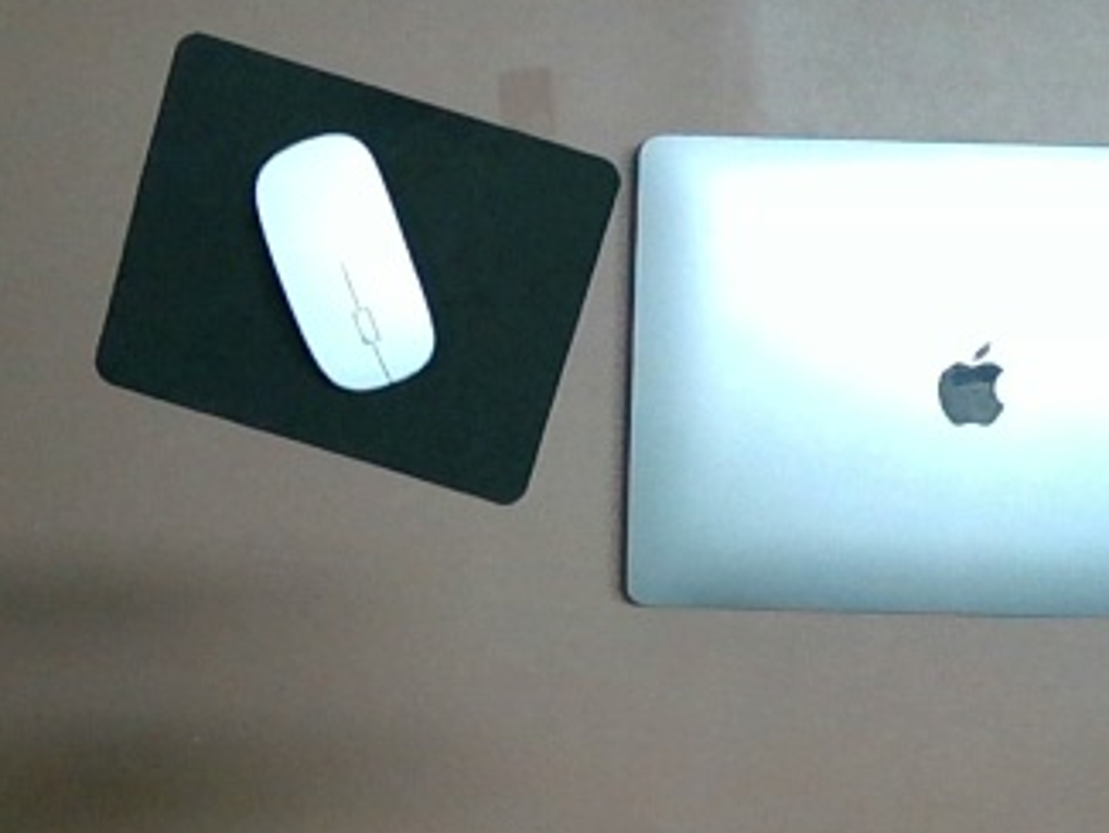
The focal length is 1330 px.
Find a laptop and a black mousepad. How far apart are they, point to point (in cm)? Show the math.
Laptop: at (943, 377), depth ≈ 59.4 cm
Black mousepad: at (503, 213), depth ≈ 59.4 cm
Gap in the image plane ≈ 21.1 cm
Depth gap = 59.4 − 59.4 = 0.0 cm
Distance = √(gap in the image plane² + depth gap²) = √(21.1² + 0.0²) = 21.1 cm
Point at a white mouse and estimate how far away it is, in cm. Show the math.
Pixel: (329, 216)
Opposite edges: (301, 141), (385, 383)
Span in pixels = √((385 − 301)² + (383 − 141)²) = 256 px
Actual span ≈ 11.1 cm
Depth = focal length × actual span ÷ span in pixels = 1330 × 11.1 ÷ 256 = 57.7 cm
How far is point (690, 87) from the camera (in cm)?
58.6
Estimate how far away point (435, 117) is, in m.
0.589
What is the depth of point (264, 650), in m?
0.625
